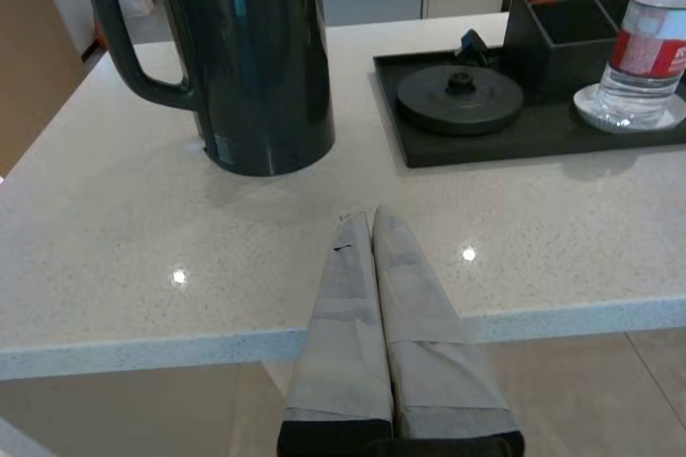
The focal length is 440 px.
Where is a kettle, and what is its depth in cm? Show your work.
Pixel: (261, 82)
Endpoints: (129, 88), (330, 88)
Size in the image = 330 − 129 = 201 px
Physical size ≈ 18.1 cm
Distance = focal length × physical size / size in the image = 440 × 18.1 / 201 = 39.6 cm
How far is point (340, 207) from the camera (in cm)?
40.8
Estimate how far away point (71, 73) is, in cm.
274.3
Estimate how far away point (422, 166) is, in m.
0.444
